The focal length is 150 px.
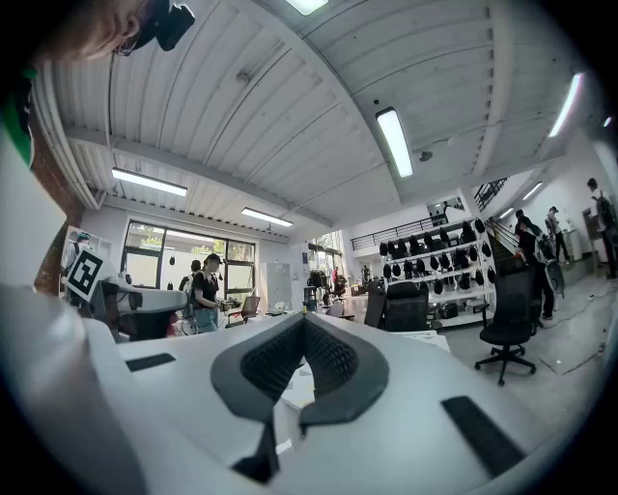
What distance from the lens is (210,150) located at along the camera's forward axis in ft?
5.19

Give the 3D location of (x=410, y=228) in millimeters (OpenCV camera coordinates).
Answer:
(5535, -815, 6816)

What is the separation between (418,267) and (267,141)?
3.08m

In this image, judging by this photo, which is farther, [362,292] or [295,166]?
[362,292]

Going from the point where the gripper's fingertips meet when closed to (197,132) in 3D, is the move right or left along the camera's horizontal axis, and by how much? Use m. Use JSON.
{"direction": "left", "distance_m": 1.344}

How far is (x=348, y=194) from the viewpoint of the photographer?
2946mm

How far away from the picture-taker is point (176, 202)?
8.223 ft

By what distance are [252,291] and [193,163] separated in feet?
12.54

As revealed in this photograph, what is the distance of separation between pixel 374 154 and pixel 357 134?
0.36m

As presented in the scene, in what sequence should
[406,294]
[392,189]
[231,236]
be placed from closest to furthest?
[406,294] → [392,189] → [231,236]

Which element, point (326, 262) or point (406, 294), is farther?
point (326, 262)

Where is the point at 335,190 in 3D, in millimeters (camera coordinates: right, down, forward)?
(568, -1063, 2800)

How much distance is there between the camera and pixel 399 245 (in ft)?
8.20

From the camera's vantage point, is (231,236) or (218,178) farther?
(231,236)

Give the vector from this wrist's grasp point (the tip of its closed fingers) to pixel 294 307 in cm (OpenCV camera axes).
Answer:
(-40.7, 212.2, 460.0)

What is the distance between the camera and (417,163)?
78.85 inches

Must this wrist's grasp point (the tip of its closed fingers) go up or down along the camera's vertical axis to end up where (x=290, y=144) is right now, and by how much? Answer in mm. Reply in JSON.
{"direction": "up", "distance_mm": 1372}

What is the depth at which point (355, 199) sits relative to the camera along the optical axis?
10.299 ft

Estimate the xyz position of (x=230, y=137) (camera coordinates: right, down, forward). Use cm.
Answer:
(-96.6, -133.5, 147.1)

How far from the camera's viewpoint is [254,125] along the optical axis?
1.37 meters

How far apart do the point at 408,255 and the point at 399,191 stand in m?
1.47

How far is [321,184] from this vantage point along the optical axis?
2.58 m

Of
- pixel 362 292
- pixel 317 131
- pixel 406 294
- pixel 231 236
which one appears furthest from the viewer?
pixel 362 292

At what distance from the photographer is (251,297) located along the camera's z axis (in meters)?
3.15

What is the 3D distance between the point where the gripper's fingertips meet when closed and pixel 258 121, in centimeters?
198.0

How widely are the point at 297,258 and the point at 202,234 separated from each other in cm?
330.5

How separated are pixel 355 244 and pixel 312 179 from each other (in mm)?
4626
